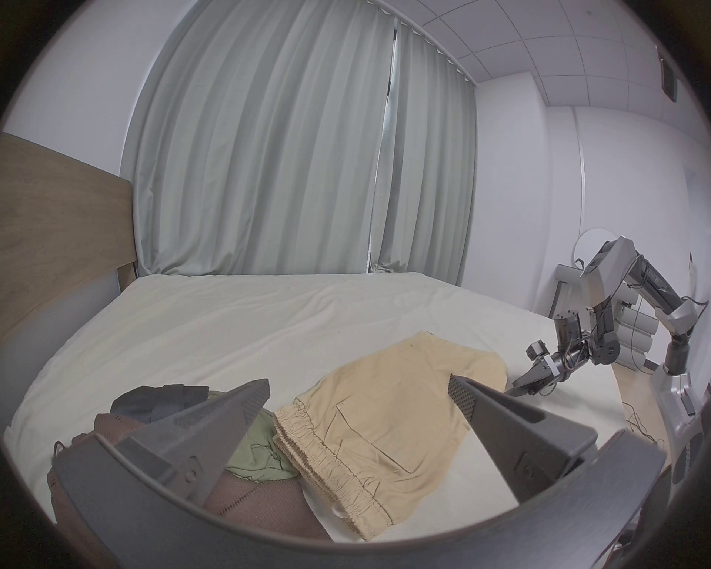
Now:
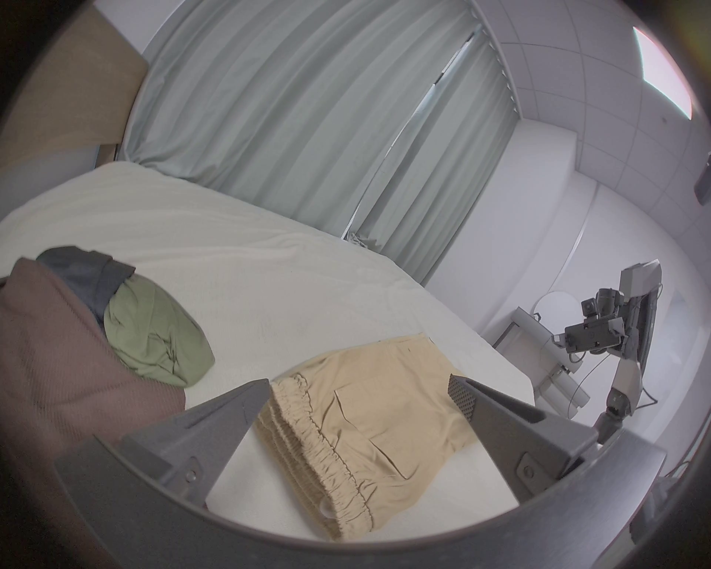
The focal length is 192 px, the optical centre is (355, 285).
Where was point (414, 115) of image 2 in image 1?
[383, 133]
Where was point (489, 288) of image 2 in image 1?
[523, 259]
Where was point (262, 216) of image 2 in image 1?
[290, 283]
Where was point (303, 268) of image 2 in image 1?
[347, 322]
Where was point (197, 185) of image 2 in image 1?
[221, 276]
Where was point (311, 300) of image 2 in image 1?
[367, 353]
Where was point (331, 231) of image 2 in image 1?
[354, 270]
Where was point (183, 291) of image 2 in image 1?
hidden
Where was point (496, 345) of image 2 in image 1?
[552, 309]
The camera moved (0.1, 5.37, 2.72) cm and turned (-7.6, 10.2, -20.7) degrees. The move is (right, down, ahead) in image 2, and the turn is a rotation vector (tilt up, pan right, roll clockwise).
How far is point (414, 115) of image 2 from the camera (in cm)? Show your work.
Same point in image 1: (383, 133)
Lens distortion: too large to triangulate
Estimated depth ≈ 103.8 cm
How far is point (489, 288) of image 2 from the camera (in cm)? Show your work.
Same point in image 1: (523, 259)
Lens distortion: too large to triangulate
Estimated depth ≈ 181.1 cm
